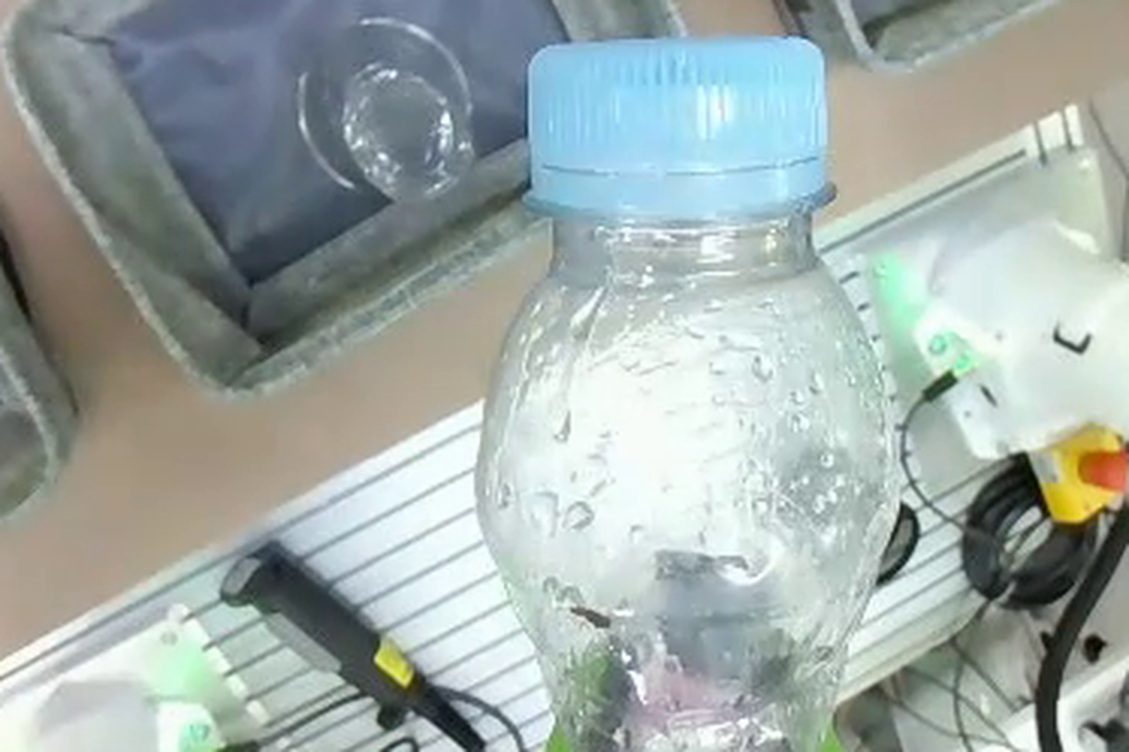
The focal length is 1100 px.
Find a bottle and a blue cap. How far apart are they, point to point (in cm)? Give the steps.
Bottle: at (683, 457), depth ~ 9.6 cm
Blue cap: at (650, 125), depth ~ 9.4 cm
Gap across the image ~ 2.9 cm
Depth gap = 9.6 - 9.4 = 0.2 cm
Total distance = sqrt(gap across the image**2 + depth gap**2) = sqrt(2.9**2 + 0.2**2) = 2.9 cm
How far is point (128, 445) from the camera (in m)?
0.569
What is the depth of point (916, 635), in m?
1.006
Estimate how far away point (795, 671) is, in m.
0.105
